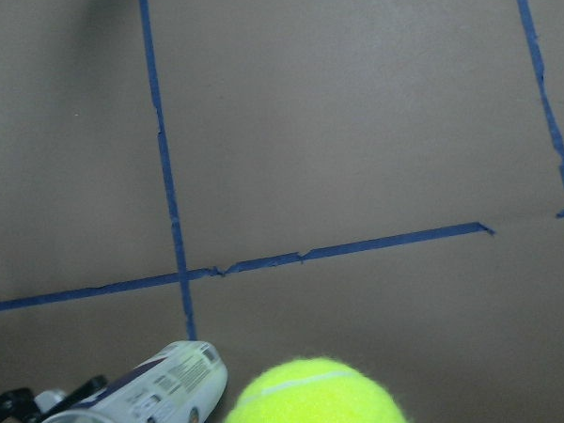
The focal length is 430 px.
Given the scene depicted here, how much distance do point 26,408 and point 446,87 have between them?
0.448m

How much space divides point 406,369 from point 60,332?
1.203 feet

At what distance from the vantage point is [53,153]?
495 millimetres

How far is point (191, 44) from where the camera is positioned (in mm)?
487

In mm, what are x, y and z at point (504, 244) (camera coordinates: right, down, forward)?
(214, 32, 421)

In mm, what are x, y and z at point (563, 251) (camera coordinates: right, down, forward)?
(267, 38, 414)

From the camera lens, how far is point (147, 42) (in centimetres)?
49.4

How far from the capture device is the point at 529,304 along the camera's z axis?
413 mm

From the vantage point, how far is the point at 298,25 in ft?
1.549

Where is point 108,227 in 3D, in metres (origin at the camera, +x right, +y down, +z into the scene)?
(-0.191, 0.017, 0.478)

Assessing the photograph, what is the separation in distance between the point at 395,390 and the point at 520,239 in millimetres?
189

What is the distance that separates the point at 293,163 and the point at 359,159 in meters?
0.068

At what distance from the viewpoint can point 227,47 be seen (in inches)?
18.92

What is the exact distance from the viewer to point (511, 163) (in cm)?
42.8

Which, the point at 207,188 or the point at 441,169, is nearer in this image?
the point at 441,169

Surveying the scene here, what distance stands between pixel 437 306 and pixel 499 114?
201mm

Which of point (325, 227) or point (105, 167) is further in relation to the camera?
point (105, 167)

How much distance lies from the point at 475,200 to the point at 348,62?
192mm

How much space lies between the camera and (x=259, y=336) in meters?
0.444

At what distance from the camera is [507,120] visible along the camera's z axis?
0.433m

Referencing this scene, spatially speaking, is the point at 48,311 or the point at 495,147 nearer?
the point at 495,147
